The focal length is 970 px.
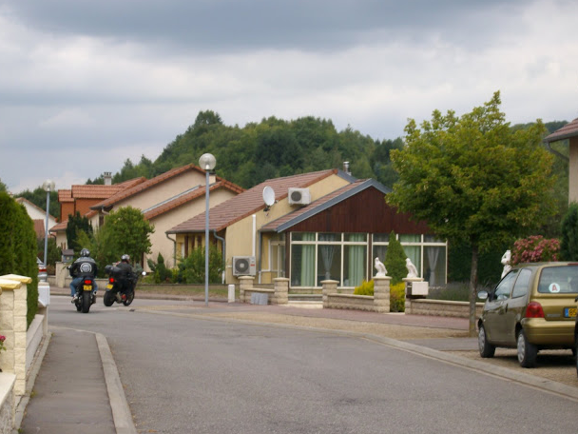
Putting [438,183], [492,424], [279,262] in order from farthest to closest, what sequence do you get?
[279,262] → [438,183] → [492,424]

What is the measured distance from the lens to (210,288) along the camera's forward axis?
44306 mm

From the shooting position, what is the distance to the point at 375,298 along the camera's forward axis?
101 feet

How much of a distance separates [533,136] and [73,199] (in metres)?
61.6

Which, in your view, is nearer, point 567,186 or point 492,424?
point 492,424

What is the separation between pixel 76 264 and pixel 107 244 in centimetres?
2053

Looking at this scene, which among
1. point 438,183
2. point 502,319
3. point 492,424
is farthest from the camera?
point 438,183

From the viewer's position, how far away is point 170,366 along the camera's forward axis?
567 inches

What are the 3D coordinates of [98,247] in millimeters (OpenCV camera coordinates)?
(-9552, 1548, 48582)

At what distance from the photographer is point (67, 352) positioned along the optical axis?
15.3m

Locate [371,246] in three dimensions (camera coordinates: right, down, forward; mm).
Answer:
(4118, 1452, 48483)

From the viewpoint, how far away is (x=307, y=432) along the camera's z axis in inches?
350

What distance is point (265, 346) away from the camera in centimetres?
1813

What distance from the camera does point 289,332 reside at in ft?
73.0

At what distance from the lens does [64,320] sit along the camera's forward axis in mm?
25269

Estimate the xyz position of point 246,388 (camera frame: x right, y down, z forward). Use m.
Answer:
(-0.52, 2.11, 11.91)

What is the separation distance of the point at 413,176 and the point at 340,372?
8055 mm

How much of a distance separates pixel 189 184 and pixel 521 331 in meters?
54.8

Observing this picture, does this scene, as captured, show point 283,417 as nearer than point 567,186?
Yes

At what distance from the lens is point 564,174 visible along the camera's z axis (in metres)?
73.0

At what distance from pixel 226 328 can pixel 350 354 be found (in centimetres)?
696

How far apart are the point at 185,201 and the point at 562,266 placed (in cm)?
4781

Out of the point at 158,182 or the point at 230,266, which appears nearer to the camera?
the point at 230,266
